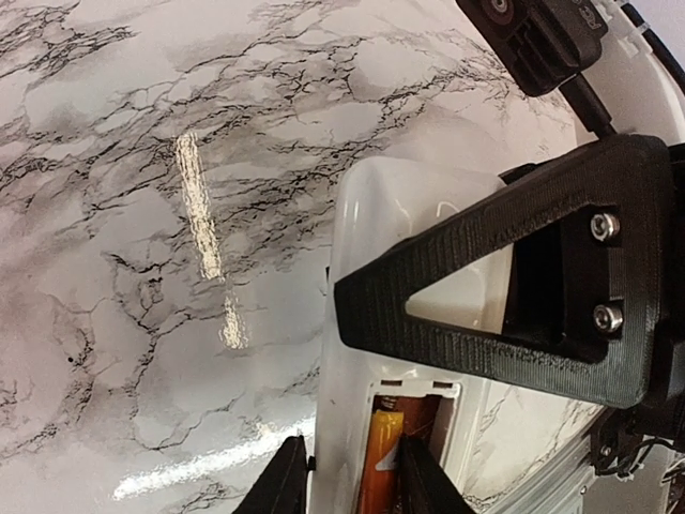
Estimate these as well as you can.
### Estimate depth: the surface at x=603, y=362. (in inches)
2.7

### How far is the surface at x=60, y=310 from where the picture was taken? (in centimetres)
13.8

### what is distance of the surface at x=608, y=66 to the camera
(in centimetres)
8.1

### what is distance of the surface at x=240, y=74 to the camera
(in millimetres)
183

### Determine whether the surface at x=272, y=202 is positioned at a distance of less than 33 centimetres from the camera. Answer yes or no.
Yes.

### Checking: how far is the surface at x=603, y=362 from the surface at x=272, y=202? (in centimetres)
16.3

